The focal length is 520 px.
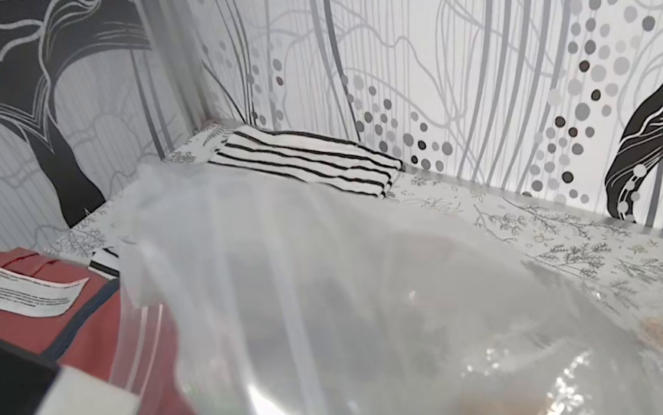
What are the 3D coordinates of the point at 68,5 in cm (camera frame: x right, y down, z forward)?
(-24.3, -17.5, 62.0)

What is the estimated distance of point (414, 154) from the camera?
0.617 m

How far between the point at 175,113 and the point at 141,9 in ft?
0.362

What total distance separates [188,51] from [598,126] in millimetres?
491

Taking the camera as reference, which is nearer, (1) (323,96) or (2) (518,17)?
(2) (518,17)

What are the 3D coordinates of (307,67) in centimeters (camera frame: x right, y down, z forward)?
(-1.8, -14.3, 64.1)

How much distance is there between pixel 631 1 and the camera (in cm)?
42.0

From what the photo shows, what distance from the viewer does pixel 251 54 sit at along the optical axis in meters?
0.676

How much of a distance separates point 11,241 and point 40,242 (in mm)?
27

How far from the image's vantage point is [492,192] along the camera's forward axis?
0.547m

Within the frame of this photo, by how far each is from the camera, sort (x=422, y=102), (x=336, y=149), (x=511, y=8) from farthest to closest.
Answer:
1. (x=336, y=149)
2. (x=422, y=102)
3. (x=511, y=8)

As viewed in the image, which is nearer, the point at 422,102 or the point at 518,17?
the point at 518,17

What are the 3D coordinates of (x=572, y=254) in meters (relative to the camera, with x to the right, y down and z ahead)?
(0.227, 0.039, 0.453)

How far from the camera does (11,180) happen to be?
0.598m

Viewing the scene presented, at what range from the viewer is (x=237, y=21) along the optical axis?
66.2cm

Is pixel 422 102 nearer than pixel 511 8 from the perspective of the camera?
No

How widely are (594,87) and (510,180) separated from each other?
13.0 cm

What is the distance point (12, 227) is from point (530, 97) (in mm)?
527

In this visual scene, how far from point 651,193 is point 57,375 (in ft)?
1.678

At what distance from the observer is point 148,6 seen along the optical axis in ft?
2.243

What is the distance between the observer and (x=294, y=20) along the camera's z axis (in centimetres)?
61.9

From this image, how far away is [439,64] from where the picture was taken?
0.546 meters

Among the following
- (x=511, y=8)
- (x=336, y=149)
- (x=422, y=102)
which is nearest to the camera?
(x=511, y=8)
